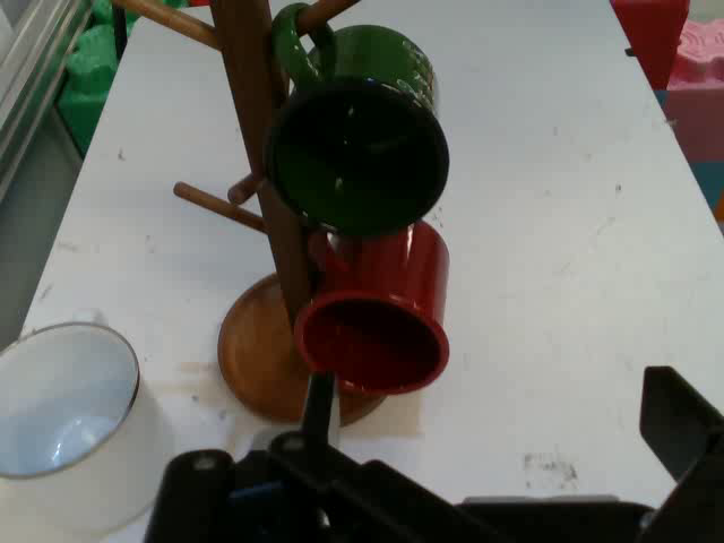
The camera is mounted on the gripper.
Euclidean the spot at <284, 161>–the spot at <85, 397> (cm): 25.4
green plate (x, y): not found
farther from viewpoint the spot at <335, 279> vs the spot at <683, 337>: spot at <683, 337>
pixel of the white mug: <68, 420>
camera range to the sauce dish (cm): not in the image
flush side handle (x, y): no flush side handle visible
